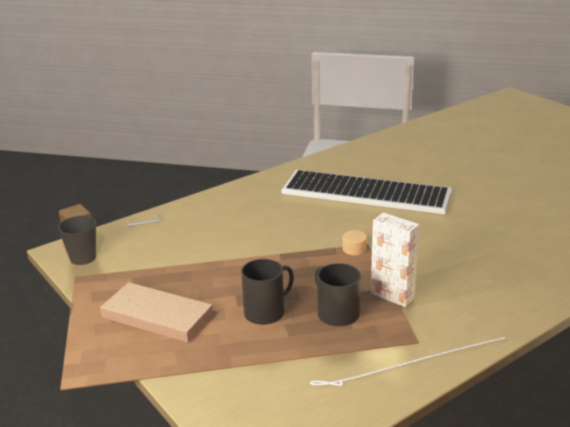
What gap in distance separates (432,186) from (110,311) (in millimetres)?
926

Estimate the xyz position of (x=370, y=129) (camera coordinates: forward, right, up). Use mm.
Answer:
(3891, 435, 428)

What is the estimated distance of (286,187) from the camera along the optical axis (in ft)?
6.754

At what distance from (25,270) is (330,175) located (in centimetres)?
179.7

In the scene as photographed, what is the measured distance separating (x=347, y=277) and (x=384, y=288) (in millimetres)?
89

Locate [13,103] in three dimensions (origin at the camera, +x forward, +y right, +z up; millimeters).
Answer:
(4319, -1529, 619)

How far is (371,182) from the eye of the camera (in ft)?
6.795

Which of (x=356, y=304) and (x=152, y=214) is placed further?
(x=152, y=214)

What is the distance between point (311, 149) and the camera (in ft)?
10.751

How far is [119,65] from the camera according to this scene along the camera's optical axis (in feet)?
13.288

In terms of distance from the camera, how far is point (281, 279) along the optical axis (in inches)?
60.32

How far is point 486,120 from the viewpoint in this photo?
2.474 metres

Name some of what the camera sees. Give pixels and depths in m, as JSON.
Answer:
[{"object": "mug", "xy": [264, 293], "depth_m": 1.520}, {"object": "box", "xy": [157, 312], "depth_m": 1.559}]

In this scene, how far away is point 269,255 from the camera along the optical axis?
5.869ft

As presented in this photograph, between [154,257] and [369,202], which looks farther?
[369,202]

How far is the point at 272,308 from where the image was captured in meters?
1.543

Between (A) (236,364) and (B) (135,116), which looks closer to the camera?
(A) (236,364)

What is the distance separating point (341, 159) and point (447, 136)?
1.209ft
